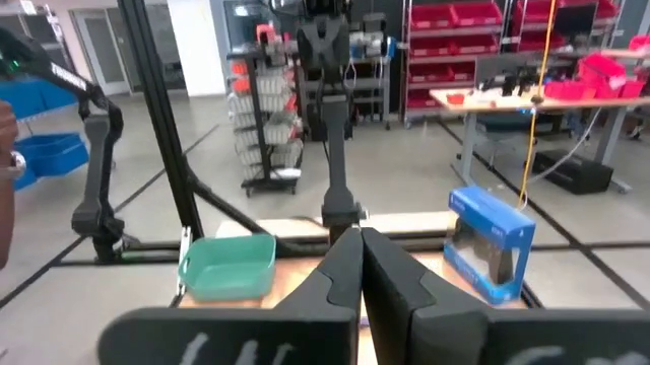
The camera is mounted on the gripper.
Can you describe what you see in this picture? Black gripper fingers point toward a work surface holding a green tray and a blue box, with robot arms, shelves of red bins and a desk in the workshop beyond.
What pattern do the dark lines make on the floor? The dark lines cross the pale floor in a grid.
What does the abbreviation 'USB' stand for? Universal Serial Bus
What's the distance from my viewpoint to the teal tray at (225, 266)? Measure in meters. 0.78
